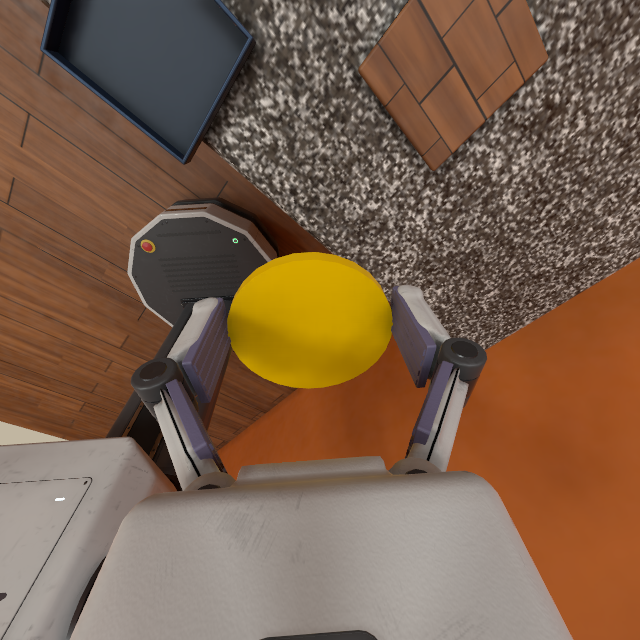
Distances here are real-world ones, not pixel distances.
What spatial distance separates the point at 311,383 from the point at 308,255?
7.9cm

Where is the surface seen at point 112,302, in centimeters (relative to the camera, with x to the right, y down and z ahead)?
(-105.0, -8.9, 138.1)

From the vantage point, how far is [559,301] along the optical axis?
552mm

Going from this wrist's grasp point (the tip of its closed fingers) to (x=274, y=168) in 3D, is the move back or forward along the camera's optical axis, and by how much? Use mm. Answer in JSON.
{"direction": "forward", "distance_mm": 248}

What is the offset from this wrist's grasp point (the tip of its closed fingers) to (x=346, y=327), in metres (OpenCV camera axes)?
(0.018, 0.005, 0.002)

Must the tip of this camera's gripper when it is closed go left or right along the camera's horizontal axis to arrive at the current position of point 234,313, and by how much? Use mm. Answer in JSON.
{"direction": "left", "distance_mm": 36}

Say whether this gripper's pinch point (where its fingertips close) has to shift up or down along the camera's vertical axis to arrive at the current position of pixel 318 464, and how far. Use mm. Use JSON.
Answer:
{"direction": "down", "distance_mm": 33}

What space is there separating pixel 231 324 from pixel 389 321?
0.078 m

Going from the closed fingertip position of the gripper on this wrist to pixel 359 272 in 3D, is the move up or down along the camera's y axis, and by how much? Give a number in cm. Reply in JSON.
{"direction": "up", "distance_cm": 2.0}

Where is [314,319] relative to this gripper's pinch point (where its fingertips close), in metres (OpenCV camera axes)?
(0.002, 0.001, -0.002)

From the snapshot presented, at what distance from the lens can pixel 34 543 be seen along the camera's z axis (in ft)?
1.044

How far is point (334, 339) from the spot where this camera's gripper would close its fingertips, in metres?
0.018

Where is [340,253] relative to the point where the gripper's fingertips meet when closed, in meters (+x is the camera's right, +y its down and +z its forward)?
(0.040, -0.113, 0.331)

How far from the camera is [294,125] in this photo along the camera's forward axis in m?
0.355

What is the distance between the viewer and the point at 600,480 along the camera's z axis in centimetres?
62.8

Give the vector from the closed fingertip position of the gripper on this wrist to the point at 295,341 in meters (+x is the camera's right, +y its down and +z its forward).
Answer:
(-0.008, 0.012, 0.006)

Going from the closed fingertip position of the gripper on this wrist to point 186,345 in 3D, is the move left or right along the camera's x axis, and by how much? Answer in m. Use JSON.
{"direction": "left", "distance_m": 0.046}

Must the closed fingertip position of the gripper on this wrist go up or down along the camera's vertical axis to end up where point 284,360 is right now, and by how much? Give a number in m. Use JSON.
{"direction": "down", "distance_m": 0.023}

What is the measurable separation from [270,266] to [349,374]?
7.9cm

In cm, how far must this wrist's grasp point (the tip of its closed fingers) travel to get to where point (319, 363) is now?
3.1
